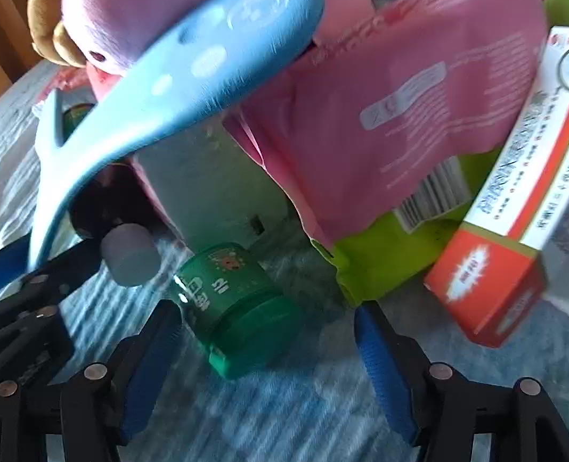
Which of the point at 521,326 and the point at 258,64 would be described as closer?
the point at 258,64

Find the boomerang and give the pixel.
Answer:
(187,79)

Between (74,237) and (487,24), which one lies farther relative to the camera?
(74,237)

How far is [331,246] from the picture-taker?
0.390 ft

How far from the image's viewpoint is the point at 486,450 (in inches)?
3.80

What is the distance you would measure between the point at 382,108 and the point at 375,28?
0.03 meters

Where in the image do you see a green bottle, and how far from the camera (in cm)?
(230, 303), 11.1 cm

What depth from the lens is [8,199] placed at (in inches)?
8.97

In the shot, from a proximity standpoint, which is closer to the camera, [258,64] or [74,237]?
[258,64]

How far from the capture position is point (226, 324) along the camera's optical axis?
109 mm

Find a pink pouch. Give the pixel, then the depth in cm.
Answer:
(406,112), 9.4 cm

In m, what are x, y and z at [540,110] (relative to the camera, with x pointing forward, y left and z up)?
(0.089, -0.096, 0.043)

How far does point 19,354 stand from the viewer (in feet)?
0.23

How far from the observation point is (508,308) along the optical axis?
9.3 centimetres

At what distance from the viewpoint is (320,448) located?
0.11 metres

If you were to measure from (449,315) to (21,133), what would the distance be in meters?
0.45

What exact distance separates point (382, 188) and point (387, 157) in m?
0.01

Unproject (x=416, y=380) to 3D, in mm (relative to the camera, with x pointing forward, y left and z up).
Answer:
(76, -35, -40)

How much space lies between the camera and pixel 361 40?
0.281ft

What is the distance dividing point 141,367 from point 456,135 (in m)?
0.13
